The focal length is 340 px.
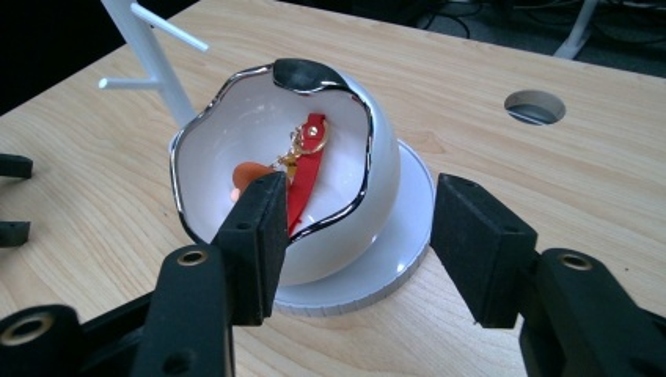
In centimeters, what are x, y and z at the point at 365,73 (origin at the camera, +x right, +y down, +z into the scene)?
(3.7, -12.8, 37.4)

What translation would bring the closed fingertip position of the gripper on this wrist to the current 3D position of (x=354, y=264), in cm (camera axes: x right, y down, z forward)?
(0.6, 4.0, 10.8)

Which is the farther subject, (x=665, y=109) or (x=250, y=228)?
(x=665, y=109)

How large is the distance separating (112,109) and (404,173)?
361 mm

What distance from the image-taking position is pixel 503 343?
7.56 inches

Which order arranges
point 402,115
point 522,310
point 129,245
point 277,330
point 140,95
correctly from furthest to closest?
point 140,95 > point 402,115 > point 129,245 > point 277,330 > point 522,310

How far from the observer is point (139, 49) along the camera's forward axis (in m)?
0.243

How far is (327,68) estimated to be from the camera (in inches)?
7.14

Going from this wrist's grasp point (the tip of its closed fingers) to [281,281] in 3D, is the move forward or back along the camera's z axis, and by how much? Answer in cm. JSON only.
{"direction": "forward", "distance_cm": 6.4}

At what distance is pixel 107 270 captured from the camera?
0.862 feet

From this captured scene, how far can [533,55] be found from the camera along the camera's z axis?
13.74 inches

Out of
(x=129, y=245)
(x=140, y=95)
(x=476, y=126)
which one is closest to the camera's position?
(x=129, y=245)

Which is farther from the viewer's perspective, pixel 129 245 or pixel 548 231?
pixel 129 245

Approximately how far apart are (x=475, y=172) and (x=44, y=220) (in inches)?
14.92

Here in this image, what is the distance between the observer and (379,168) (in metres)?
0.162

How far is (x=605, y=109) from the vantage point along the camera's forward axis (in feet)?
0.950

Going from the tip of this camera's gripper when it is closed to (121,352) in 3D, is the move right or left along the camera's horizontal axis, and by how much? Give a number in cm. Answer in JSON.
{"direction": "left", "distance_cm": 4.7}

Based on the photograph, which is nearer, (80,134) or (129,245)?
(129,245)

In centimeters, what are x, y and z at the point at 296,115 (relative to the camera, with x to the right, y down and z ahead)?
(-2.6, -5.4, 24.9)

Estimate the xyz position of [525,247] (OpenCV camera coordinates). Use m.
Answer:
(0.041, 0.012, 0.072)

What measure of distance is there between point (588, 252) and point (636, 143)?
115mm

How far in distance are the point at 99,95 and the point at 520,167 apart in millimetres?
485

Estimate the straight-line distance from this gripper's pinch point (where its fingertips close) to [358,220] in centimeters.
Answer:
5.0

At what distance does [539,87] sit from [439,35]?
13.6cm

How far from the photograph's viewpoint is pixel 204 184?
0.221m

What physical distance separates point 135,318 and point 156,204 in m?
0.258

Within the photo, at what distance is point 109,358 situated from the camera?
0.060 metres
